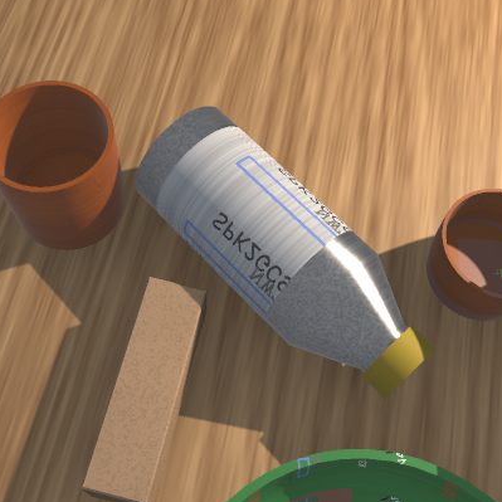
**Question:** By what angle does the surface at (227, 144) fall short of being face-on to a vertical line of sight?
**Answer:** 17 deg

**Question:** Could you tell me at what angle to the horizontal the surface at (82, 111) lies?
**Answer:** 89 deg

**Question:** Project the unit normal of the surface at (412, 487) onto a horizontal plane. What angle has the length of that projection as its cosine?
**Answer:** 33 deg

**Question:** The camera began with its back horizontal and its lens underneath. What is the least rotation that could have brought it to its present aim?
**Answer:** 25 deg

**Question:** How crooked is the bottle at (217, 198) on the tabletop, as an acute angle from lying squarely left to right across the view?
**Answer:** 46 deg

